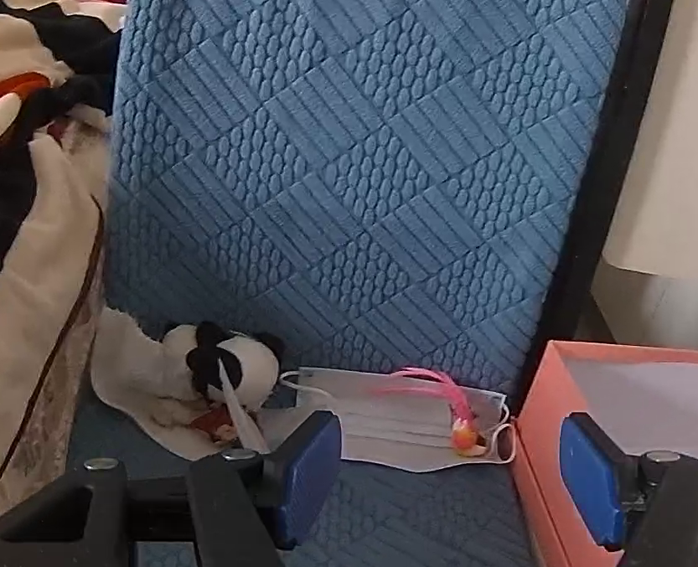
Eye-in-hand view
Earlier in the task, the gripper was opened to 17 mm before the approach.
> Between the white face mask at (407, 433) and the blue backrest at (369, 48), which is further from where the shot was taken?
the white face mask
> Which one is farther, camera-wise: pixel (374, 306) or the point at (420, 533)?
pixel (374, 306)
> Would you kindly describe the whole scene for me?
Two dark gripper fingers with blue pads reach in from the bottom of the view. Beyond them, a black-and-white plush and a pale face mask with a small pink-tailed object on it rest against a textured blue backrest. An open pinkish box stands on the right, and patterned fabric lies on the left.
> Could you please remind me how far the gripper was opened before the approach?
It was 17 mm.
> What's the distance from my viewpoint to the small black-and-white plush at (209, 370)?
43.2 centimeters
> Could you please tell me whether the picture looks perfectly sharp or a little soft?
It looks a little soft, with some fine details slightly blurred.
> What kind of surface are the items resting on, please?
They are resting on a blue, textured fabric surface that looks like a seat.
